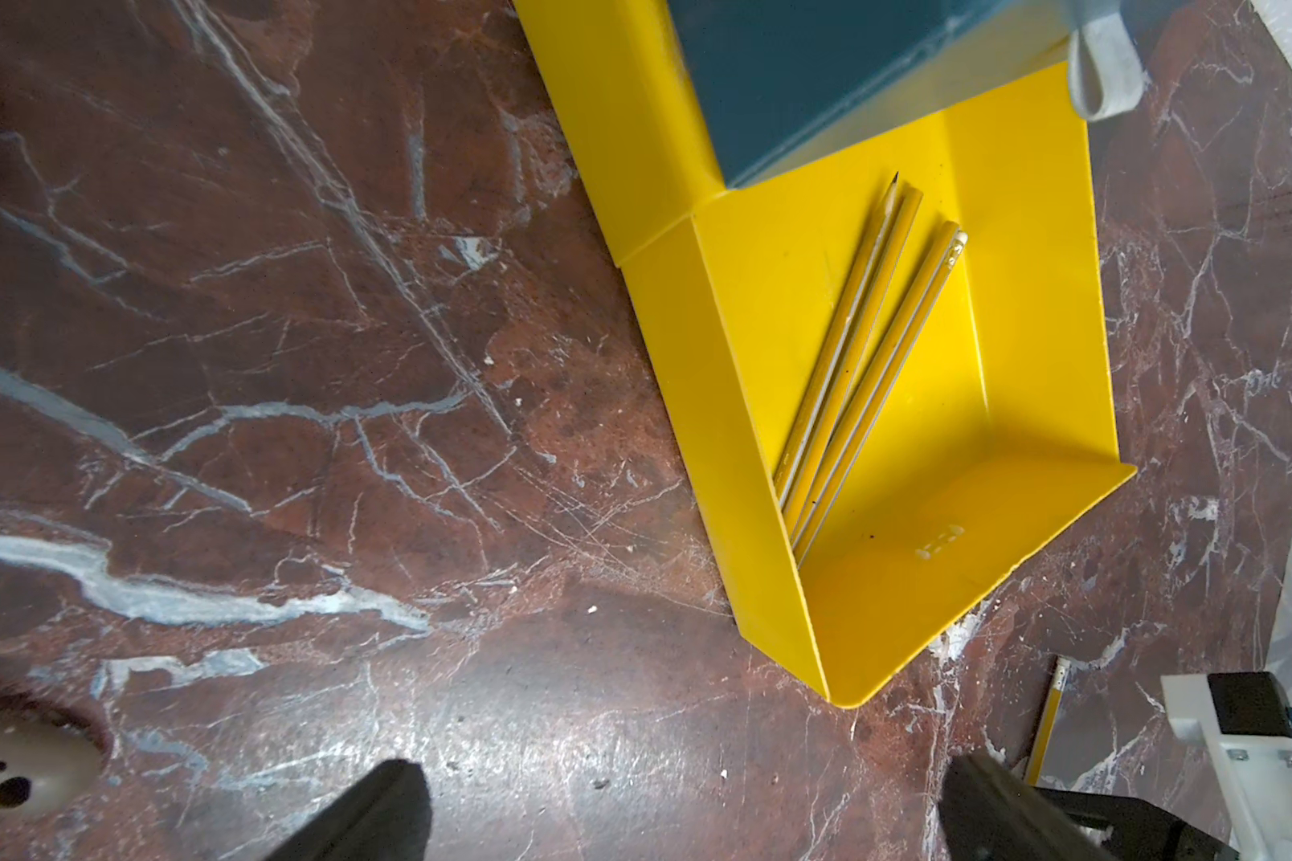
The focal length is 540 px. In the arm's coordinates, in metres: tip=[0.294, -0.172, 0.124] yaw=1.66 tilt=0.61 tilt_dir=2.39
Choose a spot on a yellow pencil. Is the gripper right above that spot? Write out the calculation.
Yellow pencil: pixel (877, 229)
Going straight down, the gripper lands at: (537, 604)
Gap right in the image: about 0.148 m
Gap up in the image: about 0.143 m
Image right, in the arm's axes = (cos(yaw), sin(yaw)) = (cos(1.66), sin(1.66)) = (-0.089, 0.996)
Image up, in the arm's axes = (-sin(yaw), cos(yaw)) = (-0.996, -0.089)
Move = gap right * image right + gap up * image up = 0.148 * (-0.089, 0.996) + 0.143 * (-0.996, -0.089) = (-0.156, 0.135) m
Target = tip + move = (0.294, -0.172) + (-0.156, 0.135) = (0.138, -0.037) m
Length of the move = sqrt((-0.156)^2 + 0.135^2) = 0.206 m
Lined up (within 0.02 m)? 0.206 >= 0.02, so no
